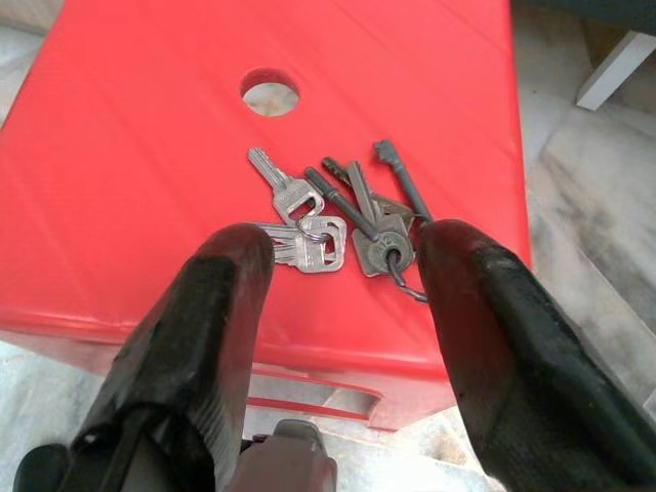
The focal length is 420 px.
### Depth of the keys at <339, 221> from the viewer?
roughly 17.7 centimetres

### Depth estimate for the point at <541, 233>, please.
roughly 67.4 centimetres

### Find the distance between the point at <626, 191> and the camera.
roughly 71.6 centimetres

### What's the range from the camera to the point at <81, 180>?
roughly 18.7 centimetres

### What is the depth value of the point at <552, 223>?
roughly 68.2 centimetres

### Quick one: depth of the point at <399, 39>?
roughly 23.3 centimetres

